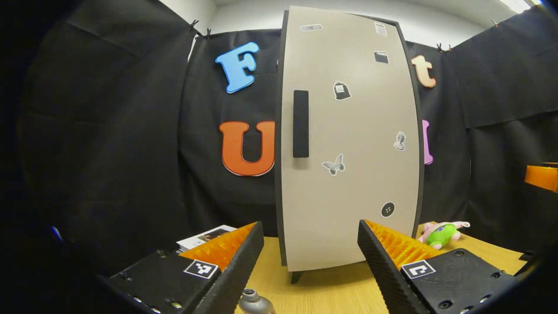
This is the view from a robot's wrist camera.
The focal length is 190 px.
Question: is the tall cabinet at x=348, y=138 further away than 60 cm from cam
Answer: nope

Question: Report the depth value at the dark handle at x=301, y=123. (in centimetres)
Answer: 33.2 cm

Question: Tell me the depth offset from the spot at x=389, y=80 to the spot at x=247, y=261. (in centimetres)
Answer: -24.4 cm

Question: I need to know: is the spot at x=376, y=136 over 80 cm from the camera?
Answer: nope

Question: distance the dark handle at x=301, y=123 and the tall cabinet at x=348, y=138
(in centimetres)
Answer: 9.9 cm

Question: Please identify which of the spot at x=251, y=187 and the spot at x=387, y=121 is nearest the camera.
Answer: the spot at x=387, y=121

